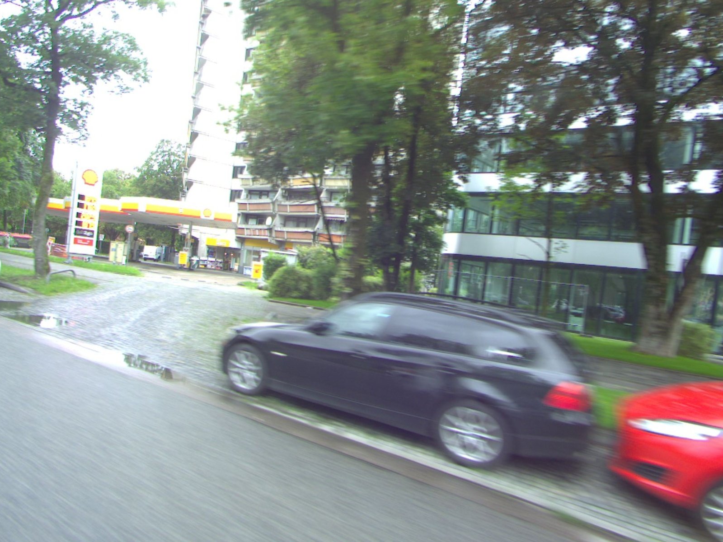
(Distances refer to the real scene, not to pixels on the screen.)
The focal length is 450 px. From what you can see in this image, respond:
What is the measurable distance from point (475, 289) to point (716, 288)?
12368mm

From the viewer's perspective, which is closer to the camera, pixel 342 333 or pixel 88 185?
pixel 342 333

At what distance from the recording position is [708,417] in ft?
11.3

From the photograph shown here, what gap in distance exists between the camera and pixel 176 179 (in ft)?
212

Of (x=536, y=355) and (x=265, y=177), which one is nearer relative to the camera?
(x=536, y=355)

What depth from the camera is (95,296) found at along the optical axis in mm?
12471

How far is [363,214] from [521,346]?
4640 mm

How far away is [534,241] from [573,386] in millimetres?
21086

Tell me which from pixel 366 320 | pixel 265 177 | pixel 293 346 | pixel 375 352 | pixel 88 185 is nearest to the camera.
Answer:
pixel 375 352

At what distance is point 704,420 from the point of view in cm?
344

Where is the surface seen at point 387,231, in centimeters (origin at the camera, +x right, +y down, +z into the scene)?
(86, -126, 1505)

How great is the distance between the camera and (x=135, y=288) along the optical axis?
15203mm

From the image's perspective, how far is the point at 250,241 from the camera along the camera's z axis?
170ft

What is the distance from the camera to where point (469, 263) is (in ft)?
93.9

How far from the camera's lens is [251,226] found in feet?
162

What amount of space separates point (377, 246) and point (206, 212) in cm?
2288

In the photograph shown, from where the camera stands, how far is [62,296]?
1183 cm

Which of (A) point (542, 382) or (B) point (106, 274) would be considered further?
(B) point (106, 274)

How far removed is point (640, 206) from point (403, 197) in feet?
28.1

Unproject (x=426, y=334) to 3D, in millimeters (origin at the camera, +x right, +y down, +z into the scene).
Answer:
(713, 674, 4942)

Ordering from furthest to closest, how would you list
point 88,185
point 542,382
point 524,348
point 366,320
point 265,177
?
point 88,185, point 265,177, point 366,320, point 524,348, point 542,382

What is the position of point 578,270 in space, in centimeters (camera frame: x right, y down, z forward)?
(1069, 0, 2256)

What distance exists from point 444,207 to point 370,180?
1491 cm
